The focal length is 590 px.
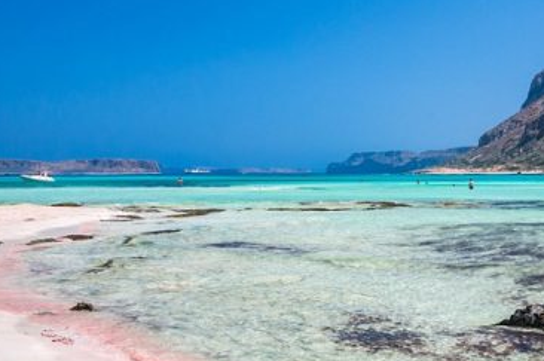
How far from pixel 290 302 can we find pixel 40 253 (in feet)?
44.0

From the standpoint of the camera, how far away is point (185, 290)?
16.1m

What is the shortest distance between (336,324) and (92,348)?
4500 mm

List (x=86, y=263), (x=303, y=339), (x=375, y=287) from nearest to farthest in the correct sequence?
(x=303, y=339)
(x=375, y=287)
(x=86, y=263)

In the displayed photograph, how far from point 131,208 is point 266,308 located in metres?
40.0

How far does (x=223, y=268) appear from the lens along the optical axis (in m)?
19.7

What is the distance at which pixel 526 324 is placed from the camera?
10.5 m

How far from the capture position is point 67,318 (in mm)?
12933

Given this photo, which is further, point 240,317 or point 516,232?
point 516,232

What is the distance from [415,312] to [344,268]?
6388mm

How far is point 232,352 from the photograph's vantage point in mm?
10238

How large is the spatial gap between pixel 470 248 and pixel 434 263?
12.6 feet

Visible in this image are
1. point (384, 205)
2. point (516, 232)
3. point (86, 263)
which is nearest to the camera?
point (86, 263)

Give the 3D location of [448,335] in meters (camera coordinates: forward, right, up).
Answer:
(10.61, 3.33, -2.95)

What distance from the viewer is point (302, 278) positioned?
56.7 ft

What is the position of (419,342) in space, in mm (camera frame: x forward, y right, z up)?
(10241, 2679, -2961)

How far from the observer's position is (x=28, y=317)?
13.1 meters

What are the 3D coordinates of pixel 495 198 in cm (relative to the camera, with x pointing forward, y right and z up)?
(5923, 2366, -186)

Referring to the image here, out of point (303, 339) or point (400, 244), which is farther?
point (400, 244)

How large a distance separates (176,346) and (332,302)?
4534 millimetres

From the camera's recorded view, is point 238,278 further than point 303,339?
Yes

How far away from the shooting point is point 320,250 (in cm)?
2341

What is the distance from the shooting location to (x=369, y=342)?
10.4m
